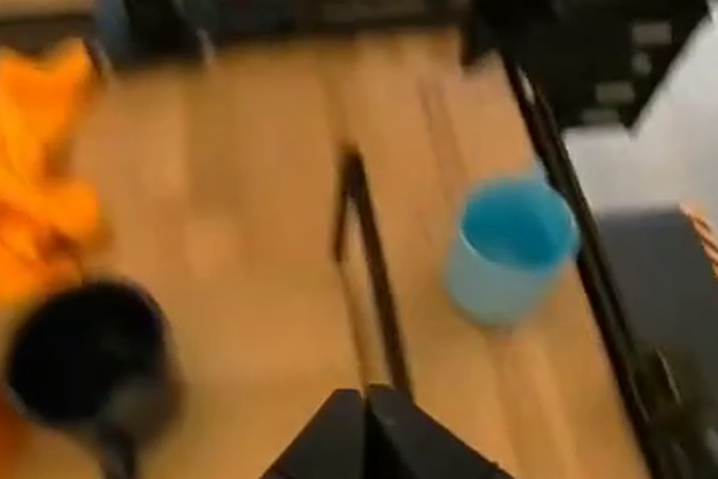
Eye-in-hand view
the bright blue mug at (521,228) estimated length = 0.11 m.
the bright blue mug at (521,228) est. width = 0.08 m.
straight-line distance the black mug at (92,378) to the bright blue mug at (521,228) = 0.33 m.
nearest pick (the bright blue mug at (521,228), the black mug at (92,378)) = The black mug.
